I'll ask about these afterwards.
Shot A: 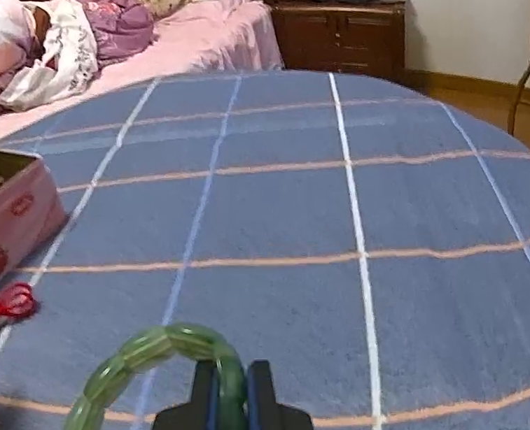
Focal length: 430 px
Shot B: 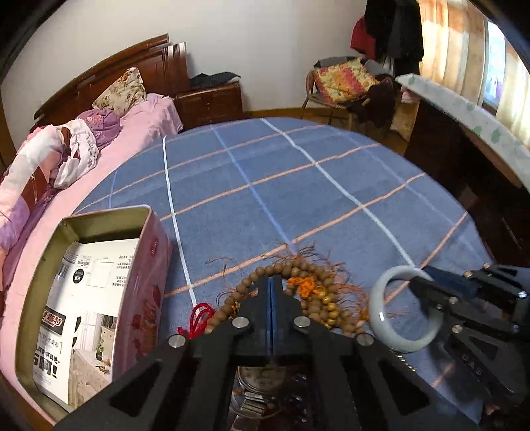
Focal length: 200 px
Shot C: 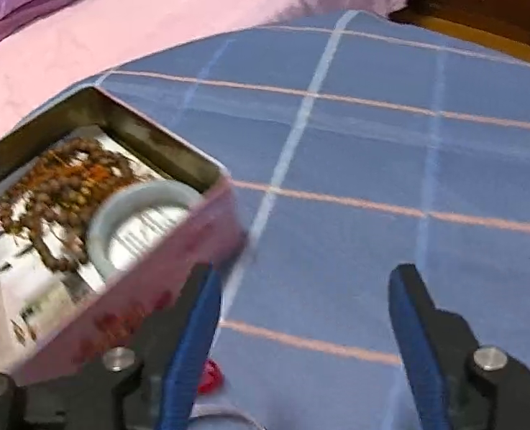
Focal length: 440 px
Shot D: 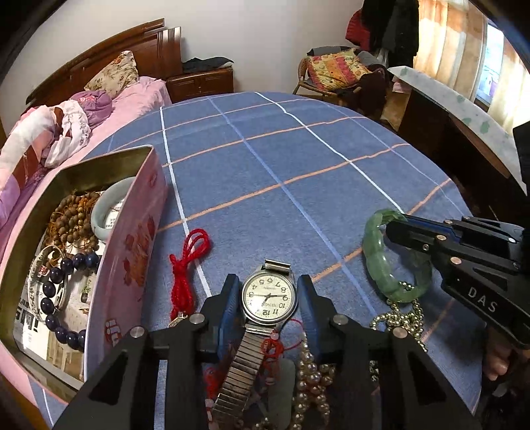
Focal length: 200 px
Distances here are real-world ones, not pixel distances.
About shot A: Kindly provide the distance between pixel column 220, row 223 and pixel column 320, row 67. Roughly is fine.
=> 1.61 m
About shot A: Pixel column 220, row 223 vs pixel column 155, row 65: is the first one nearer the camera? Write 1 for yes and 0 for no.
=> 1
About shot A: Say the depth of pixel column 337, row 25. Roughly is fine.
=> 1.58 m
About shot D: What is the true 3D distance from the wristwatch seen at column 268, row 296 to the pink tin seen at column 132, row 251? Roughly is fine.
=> 0.09 m
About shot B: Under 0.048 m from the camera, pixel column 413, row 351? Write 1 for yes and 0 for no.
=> 0
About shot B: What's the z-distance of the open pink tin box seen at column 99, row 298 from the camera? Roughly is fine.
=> 0.14 m
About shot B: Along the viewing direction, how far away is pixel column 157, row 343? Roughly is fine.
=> 0.12 m
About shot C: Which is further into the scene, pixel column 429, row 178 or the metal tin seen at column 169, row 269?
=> Pixel column 429, row 178
